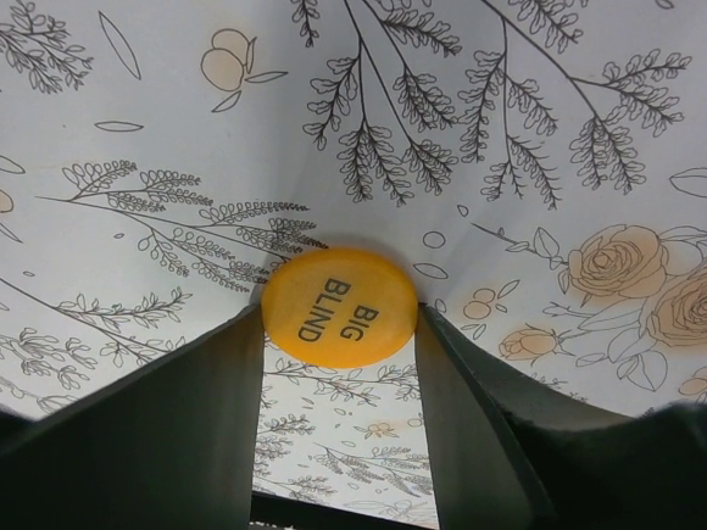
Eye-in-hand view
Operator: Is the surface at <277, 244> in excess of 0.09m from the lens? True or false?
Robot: True
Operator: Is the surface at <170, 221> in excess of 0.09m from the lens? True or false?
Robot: True
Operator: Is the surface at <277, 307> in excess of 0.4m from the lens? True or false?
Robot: False
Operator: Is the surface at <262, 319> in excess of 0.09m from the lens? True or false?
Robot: True
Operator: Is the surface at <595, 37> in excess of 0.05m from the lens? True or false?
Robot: True
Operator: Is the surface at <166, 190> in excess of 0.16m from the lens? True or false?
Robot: False
